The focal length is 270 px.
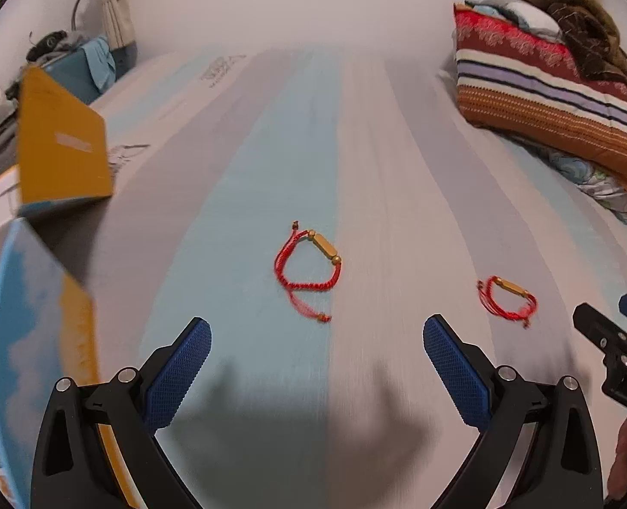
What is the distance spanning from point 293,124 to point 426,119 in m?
0.32

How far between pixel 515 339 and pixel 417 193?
215mm

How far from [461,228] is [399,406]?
217mm

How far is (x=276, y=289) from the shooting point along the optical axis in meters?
0.21

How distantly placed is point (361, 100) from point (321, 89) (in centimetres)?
10.4

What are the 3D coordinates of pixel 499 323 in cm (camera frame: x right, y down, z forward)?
(17.4, 6.6, 19.8)

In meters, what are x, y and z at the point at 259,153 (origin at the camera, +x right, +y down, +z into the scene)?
(-0.077, -0.143, 0.351)

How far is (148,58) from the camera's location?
745mm

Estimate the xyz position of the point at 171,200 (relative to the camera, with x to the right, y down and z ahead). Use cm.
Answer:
(-17.0, -6.3, 27.8)

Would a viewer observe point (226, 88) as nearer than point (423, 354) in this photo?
No

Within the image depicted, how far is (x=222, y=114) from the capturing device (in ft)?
1.46

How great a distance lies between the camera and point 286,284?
0.697 ft

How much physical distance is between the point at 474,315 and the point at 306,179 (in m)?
0.24

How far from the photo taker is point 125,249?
227 millimetres

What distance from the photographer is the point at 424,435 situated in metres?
0.14

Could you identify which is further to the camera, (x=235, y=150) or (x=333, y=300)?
(x=235, y=150)

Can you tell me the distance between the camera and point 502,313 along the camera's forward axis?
202 mm

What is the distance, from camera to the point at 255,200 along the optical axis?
0.931 feet

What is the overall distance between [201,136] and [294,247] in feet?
0.98

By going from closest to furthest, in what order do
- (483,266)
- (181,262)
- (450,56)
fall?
(181,262) → (483,266) → (450,56)

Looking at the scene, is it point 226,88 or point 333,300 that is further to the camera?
point 226,88

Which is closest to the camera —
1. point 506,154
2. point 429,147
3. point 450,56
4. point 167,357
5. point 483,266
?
point 167,357

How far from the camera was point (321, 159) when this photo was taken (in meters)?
0.35
